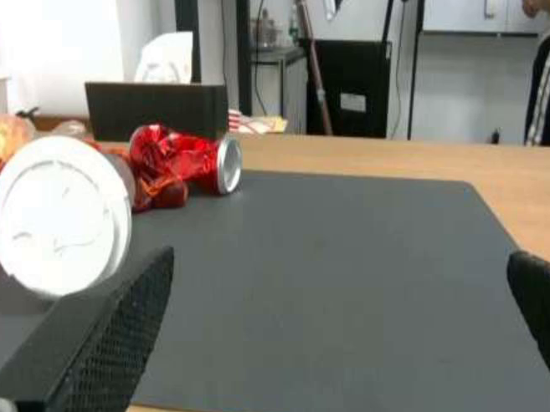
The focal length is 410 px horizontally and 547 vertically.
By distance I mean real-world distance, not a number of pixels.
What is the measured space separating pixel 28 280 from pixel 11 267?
0.039 ft

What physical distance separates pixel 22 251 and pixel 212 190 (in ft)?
0.762

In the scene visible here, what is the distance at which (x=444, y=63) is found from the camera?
263.5cm

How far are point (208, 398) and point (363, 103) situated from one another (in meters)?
2.640

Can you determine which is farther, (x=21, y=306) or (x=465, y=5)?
(x=465, y=5)

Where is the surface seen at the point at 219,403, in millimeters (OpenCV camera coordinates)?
(-29, 78, 213)

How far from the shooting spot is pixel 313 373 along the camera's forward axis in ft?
0.750

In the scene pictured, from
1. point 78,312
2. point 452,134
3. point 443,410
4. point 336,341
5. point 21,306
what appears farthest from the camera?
point 452,134

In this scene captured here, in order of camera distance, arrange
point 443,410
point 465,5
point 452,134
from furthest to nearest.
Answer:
point 452,134
point 465,5
point 443,410

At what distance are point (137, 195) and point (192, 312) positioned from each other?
0.194 metres

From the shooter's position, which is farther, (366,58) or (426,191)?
(366,58)

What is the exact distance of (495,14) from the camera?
2.247m

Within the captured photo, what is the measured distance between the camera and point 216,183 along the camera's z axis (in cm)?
48.1

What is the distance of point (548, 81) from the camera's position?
1.757 meters

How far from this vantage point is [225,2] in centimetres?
124.1

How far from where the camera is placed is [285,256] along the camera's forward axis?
1.167ft

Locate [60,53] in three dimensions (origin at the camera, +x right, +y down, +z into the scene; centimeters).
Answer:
(-41.5, -22.2, 83.7)

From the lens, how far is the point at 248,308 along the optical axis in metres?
0.288

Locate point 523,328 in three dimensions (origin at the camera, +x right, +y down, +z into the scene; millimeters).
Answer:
(164, 60, 254)

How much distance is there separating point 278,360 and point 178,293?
10.4 cm

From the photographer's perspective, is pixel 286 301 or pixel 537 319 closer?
pixel 537 319

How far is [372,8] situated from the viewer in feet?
8.524

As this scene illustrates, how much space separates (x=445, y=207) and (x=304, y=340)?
0.266m
